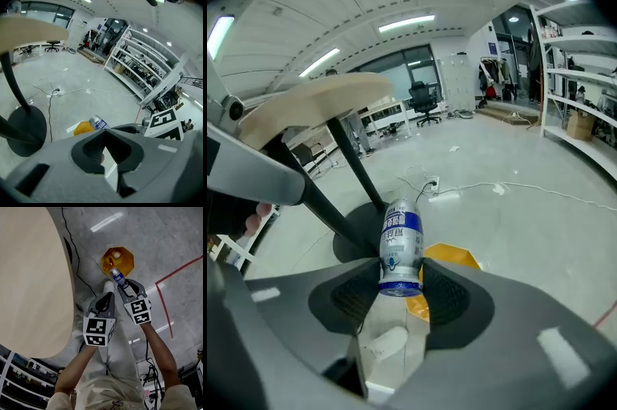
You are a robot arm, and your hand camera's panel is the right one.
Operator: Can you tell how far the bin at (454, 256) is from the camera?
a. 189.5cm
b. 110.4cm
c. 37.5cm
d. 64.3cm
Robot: c. 37.5cm
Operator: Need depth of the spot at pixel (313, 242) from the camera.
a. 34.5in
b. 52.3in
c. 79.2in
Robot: a. 34.5in
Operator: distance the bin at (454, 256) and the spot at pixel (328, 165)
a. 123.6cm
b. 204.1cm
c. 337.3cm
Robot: c. 337.3cm
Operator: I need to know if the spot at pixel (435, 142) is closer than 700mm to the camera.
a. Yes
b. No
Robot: b. No
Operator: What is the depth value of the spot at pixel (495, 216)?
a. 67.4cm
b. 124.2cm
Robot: a. 67.4cm
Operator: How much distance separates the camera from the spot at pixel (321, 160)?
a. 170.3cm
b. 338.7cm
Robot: b. 338.7cm
